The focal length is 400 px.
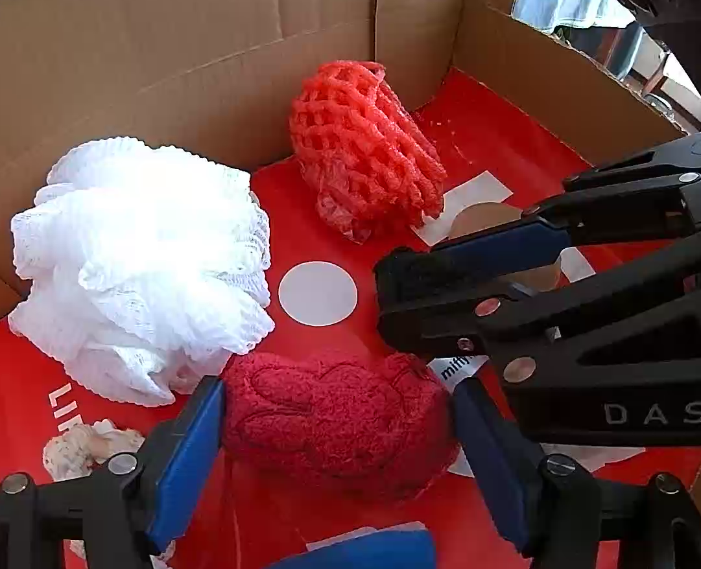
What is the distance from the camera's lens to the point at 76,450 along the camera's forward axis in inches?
4.09

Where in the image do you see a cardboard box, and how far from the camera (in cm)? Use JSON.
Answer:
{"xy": [147, 30], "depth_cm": 10.7}

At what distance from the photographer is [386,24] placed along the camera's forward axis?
16.7cm

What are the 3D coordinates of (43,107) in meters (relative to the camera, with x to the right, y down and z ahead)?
(-0.109, -0.063, 0.101)

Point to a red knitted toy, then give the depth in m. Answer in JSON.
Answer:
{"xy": [337, 424], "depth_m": 0.100}

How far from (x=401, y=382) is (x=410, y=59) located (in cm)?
17.4

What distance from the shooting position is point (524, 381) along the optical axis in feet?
0.229

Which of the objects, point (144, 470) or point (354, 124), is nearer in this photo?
point (144, 470)

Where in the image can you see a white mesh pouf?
[142,268]

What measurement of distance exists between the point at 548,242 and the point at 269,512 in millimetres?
131

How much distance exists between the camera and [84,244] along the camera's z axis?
0.294 ft

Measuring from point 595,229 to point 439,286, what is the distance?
61 mm

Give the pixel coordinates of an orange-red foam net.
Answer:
[362, 153]

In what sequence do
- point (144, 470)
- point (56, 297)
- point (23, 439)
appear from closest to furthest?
point (144, 470)
point (56, 297)
point (23, 439)

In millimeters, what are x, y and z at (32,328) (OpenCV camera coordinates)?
(-100, 14, 97)

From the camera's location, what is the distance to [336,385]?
10.5 cm

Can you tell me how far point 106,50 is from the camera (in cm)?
10.3

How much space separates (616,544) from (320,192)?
19.2 cm

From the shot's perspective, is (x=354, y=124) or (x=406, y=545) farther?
(x=354, y=124)

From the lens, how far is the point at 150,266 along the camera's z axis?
0.095 meters

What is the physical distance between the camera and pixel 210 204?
11.1cm
